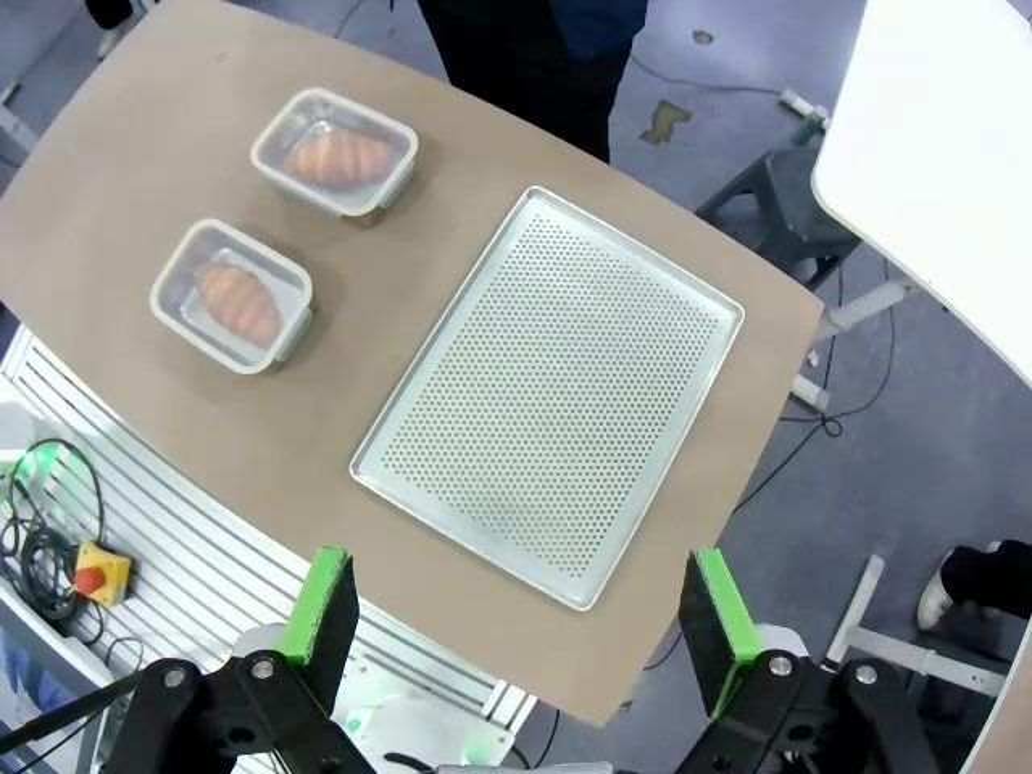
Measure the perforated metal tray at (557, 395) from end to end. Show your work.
Actual span ≈ 40.8 cm
Edges: (464, 545), (644, 245)
Span in pixels = √((644 - 464)² + (545 - 245)²) = 350 px
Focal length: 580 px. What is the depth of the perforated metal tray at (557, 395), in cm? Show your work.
Distance from the camera = focal length × actual span / span in pixels = 580 × 40.8 / 350 = 67.6 cm
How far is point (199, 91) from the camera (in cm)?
68.9
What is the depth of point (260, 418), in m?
0.631
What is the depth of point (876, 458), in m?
1.547
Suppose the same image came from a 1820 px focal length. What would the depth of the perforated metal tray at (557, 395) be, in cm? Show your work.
Distance from the camera = focal length × actual span / span in pixels = 1820 × 40.8 / 350 = 212.2 cm
